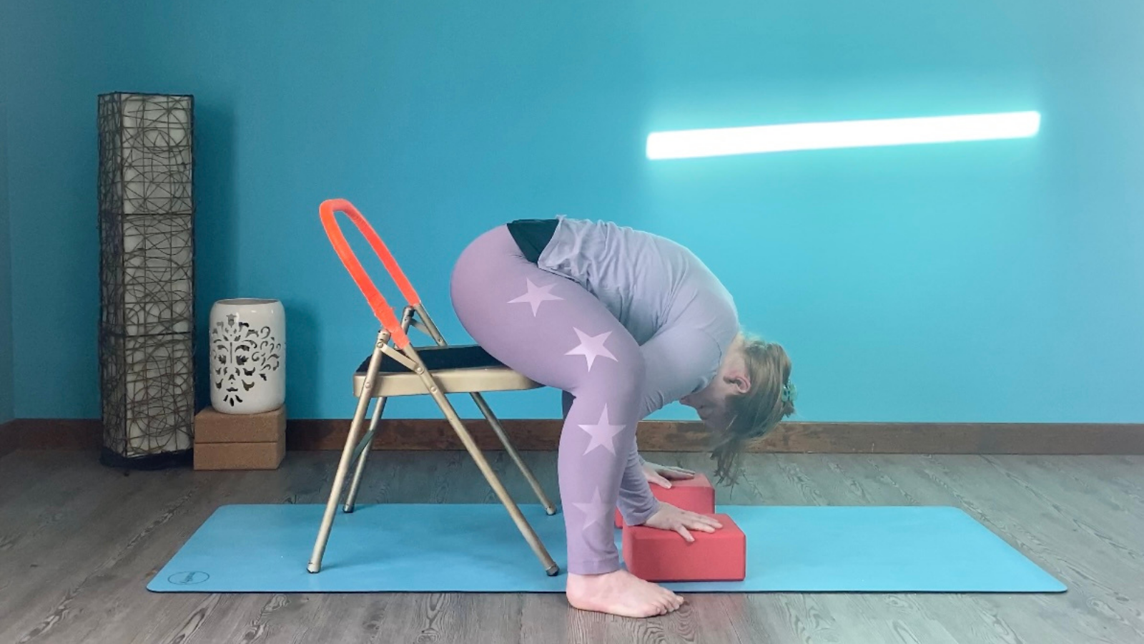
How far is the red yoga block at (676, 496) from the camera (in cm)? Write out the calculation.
Endpoints: (615, 512), (715, 499)
Actual size ≈ 25.4 cm
Size in the image = √((715 - 615)² + (512 - 499)²) = 101 px
Focal length ≈ 1110 px
Depth = focal length · actual size / size in the image = 1110 · 25.4 / 101 = 279.1 cm
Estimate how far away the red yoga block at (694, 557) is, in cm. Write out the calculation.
Endpoints: (622, 548), (746, 547)
Actual size ≈ 27.9 cm
Size in the image = √((746 - 622)² + (548 - 547)²) = 124 px
Depth = focal length · actual size / size in the image = 1110 · 27.9 / 124 = 249.8 cm
